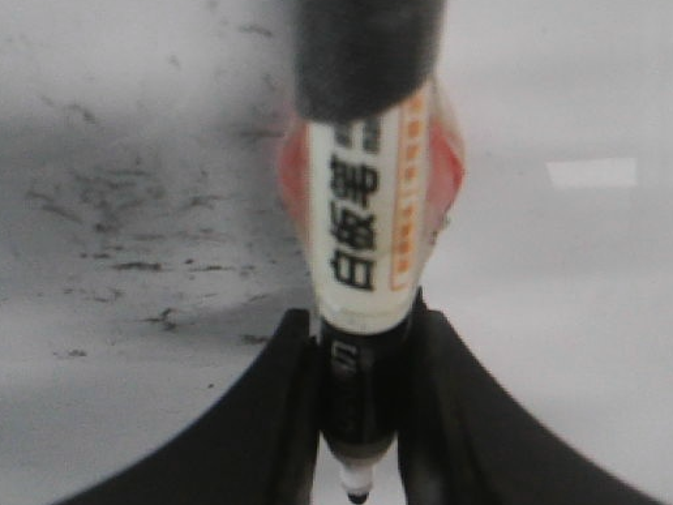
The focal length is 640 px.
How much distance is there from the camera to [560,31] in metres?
0.092

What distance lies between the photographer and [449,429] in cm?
8.3

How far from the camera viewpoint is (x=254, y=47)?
9.4cm

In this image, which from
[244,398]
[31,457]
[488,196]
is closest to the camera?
[244,398]

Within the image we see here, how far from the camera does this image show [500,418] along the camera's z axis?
8.4cm

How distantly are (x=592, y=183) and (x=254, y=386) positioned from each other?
2.68 inches

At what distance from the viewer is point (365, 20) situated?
74mm

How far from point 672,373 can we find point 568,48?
9.6cm

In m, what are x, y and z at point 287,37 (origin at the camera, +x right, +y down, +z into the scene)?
(-0.007, -0.032, 0.093)

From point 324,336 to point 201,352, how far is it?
0.049 m

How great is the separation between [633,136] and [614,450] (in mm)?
107

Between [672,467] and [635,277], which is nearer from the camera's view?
[635,277]

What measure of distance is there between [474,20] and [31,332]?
10.9 cm

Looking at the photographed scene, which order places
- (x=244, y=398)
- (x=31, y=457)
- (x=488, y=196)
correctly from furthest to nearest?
1. (x=31, y=457)
2. (x=488, y=196)
3. (x=244, y=398)

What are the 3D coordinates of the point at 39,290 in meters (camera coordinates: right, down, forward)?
(-0.058, 0.007, 0.131)

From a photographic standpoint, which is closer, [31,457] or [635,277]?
[635,277]

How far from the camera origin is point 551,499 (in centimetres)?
6.6

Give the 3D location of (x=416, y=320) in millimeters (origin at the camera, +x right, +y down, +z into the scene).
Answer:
(14, 12, 112)

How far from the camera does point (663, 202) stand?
11.5cm

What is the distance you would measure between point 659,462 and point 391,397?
0.379ft

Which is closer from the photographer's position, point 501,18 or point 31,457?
point 501,18

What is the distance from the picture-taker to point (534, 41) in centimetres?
9.3

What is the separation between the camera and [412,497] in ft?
0.340
